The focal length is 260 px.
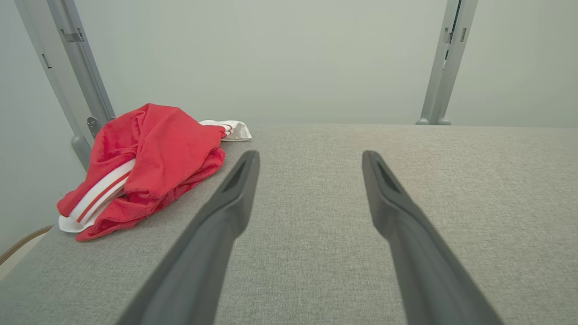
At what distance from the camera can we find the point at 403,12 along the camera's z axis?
606mm

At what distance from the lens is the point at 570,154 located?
0.351m

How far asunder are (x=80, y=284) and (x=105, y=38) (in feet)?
2.345

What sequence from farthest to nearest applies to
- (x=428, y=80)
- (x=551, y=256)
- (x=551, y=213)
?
1. (x=428, y=80)
2. (x=551, y=213)
3. (x=551, y=256)

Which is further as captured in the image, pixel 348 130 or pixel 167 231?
pixel 348 130

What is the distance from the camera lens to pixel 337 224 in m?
0.264

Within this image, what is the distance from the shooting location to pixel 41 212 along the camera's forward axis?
61.1 cm

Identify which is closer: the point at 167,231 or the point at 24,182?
the point at 167,231

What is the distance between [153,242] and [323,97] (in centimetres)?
60.5

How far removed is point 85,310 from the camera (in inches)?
8.46

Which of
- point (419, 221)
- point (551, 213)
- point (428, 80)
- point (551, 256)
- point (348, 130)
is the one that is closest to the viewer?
point (419, 221)

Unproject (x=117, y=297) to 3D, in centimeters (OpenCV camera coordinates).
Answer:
(-14.1, 11.2, 22.1)

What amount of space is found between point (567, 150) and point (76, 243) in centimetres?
66.7

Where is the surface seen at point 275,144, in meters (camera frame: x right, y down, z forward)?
(-0.020, -0.029, 0.403)

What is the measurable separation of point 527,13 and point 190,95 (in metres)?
0.947

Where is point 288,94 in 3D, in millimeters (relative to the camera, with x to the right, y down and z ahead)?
(-1, -202, 751)

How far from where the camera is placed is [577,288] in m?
0.194

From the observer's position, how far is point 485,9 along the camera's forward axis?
1.929 feet

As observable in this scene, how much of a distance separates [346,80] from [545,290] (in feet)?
2.043

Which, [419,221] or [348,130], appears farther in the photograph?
[348,130]

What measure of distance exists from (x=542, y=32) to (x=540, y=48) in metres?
0.044

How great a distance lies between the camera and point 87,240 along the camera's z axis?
0.274 meters

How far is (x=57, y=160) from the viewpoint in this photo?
25.76 inches
